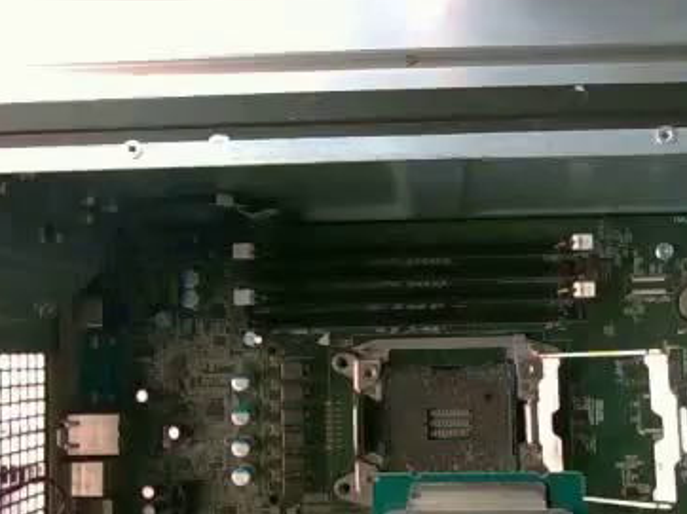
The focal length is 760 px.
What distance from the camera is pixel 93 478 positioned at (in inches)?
12.65

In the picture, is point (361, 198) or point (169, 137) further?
point (361, 198)

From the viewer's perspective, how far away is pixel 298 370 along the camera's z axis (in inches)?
13.37

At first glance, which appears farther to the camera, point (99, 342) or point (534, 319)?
point (99, 342)

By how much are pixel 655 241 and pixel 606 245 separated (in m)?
0.022

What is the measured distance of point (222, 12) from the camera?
1.284ft

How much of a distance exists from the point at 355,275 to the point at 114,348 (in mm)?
114

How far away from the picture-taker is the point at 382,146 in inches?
7.70

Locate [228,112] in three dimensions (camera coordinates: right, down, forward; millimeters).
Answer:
(-29, -37, 202)

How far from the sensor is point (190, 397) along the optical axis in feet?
1.139

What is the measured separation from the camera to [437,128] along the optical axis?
0.636ft

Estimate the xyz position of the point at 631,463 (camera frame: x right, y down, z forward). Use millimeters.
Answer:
(126, 91, 317)

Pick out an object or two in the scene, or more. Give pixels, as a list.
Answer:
- cpu cover [670,435]

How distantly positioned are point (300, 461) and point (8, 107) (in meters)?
0.189

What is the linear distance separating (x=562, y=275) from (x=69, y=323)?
21.3 cm

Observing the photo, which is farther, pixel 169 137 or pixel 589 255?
pixel 589 255

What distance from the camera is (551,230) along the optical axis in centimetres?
33.0

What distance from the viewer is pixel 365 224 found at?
344 mm
